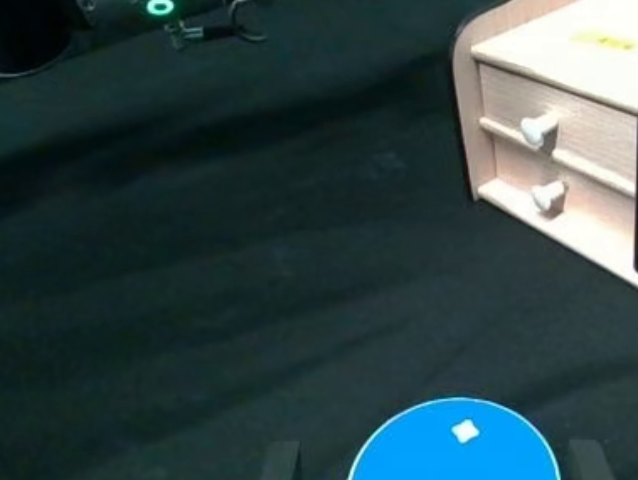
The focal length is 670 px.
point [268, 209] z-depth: 16 inches.
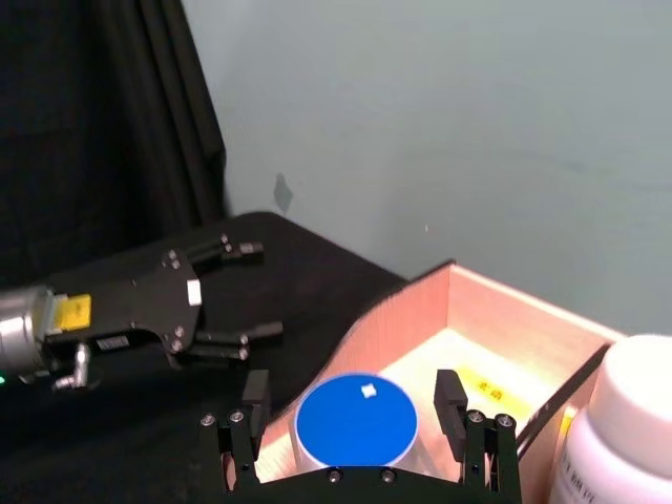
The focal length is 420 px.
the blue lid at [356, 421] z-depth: 7 inches.
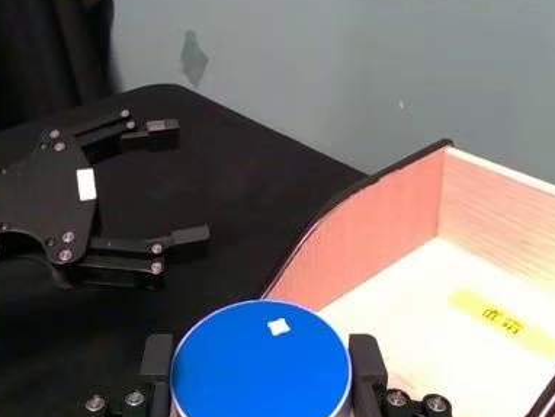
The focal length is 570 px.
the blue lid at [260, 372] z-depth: 6 inches.
